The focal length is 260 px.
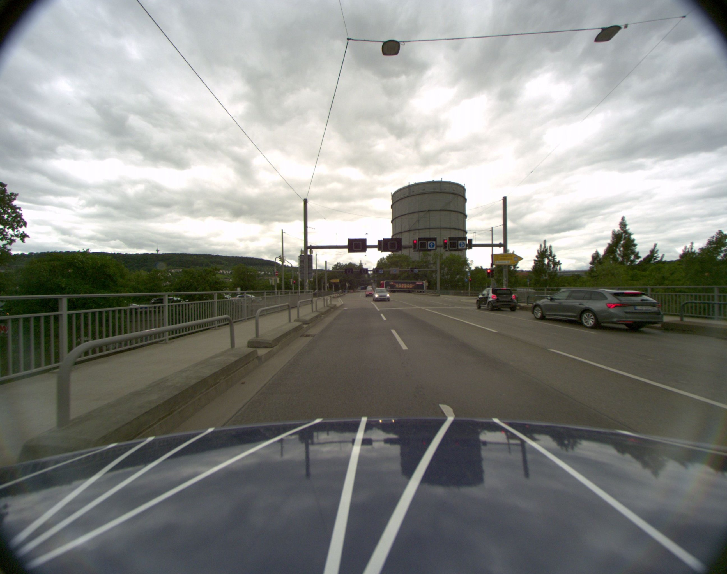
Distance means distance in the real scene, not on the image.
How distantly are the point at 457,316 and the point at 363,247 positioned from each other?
12.5 m

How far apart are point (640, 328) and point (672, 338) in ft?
2.76

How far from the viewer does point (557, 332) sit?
912cm

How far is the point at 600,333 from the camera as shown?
29.6 feet

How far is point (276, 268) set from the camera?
1259 inches

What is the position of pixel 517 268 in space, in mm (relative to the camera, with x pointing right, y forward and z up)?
(17998, 30190, 2492)

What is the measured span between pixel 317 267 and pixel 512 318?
62926 mm

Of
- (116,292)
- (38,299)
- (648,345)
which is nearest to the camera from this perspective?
(648,345)

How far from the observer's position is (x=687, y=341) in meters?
7.76

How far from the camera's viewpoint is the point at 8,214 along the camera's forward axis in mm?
26851

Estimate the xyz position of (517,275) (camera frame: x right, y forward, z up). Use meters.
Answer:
(17.87, 29.94, 1.63)

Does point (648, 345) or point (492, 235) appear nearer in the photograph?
point (648, 345)

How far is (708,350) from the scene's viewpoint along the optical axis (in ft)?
21.5

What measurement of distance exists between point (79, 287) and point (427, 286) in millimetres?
71551

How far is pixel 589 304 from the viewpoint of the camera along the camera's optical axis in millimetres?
9349

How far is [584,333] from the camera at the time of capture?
30.0 ft

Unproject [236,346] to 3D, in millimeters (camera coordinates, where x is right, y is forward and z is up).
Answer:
(-3518, 6976, -1550)

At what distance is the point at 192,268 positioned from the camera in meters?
24.5

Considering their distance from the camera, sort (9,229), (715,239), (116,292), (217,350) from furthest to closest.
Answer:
(9,229) > (116,292) > (715,239) > (217,350)

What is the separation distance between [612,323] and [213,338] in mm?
13027

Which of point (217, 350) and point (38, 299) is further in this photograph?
point (38, 299)

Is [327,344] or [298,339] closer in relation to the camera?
[327,344]

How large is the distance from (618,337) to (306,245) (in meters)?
22.2
